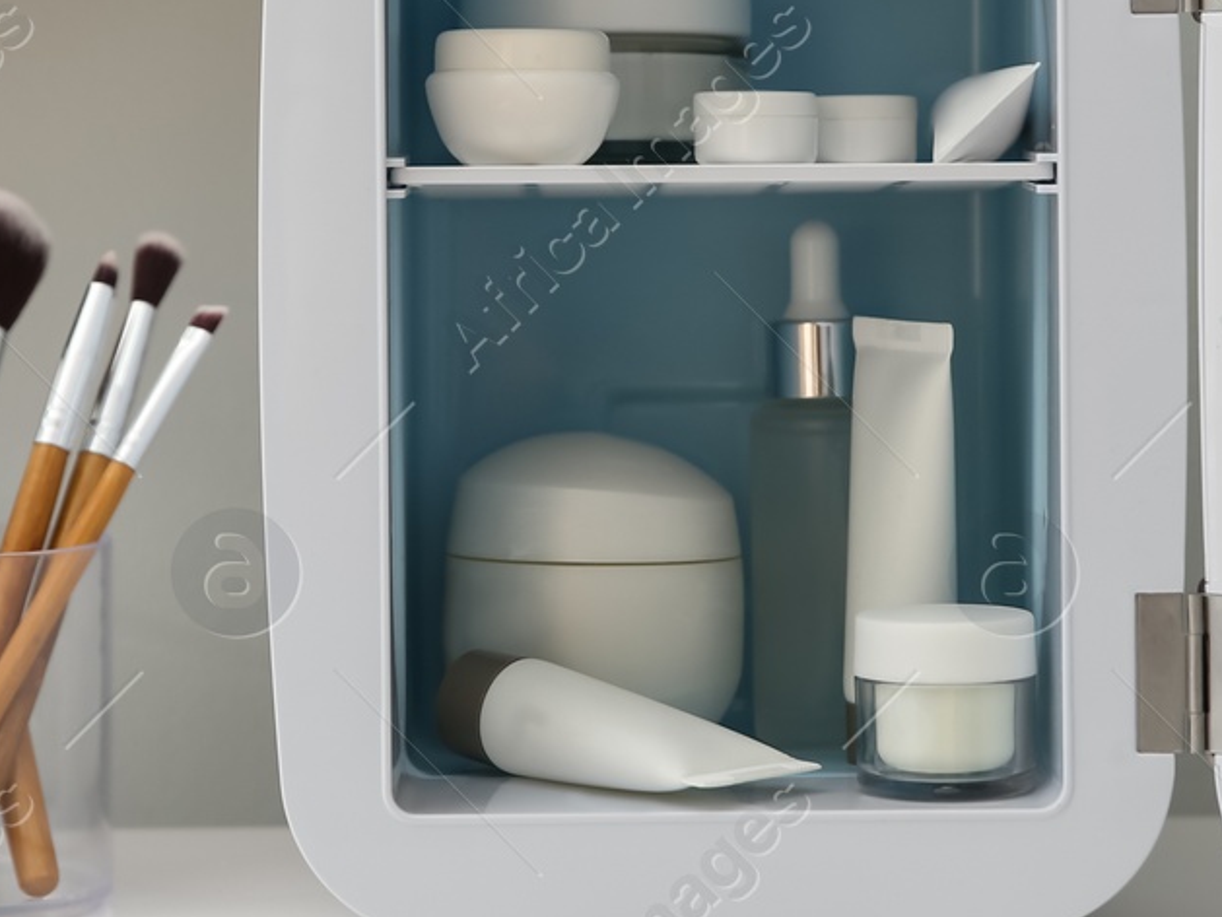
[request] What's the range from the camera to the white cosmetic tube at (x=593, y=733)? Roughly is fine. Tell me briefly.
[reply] It's roughly 71 cm from the lens.
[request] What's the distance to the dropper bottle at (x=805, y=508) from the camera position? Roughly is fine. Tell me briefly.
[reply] Roughly 76 cm.
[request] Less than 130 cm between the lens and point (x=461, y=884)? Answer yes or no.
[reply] yes
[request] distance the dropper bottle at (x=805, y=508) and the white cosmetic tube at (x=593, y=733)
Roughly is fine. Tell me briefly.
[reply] About 9 cm.
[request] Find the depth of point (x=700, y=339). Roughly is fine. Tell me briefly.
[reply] It's roughly 81 cm from the lens.
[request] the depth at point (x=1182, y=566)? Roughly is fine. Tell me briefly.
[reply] Looks like 68 cm.
